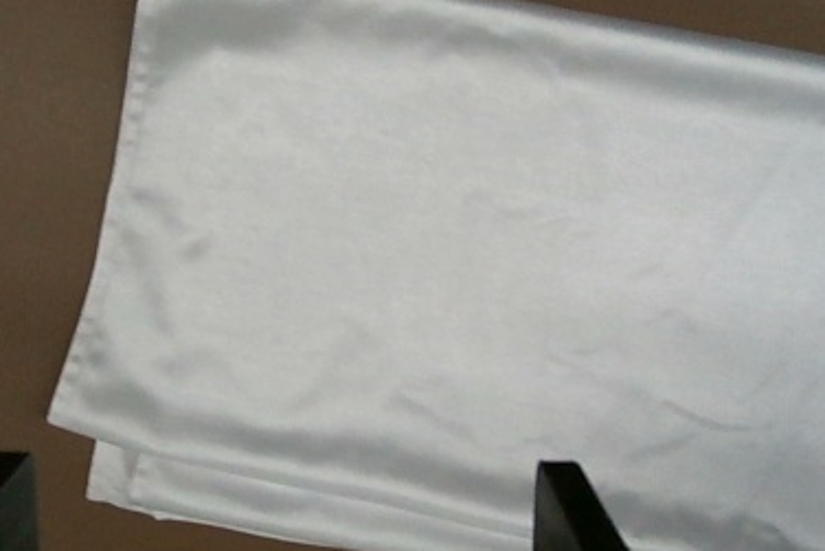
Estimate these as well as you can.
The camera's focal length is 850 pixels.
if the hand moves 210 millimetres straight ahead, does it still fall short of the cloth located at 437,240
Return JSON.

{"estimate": true}

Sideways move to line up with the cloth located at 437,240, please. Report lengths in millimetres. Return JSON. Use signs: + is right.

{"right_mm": 71}

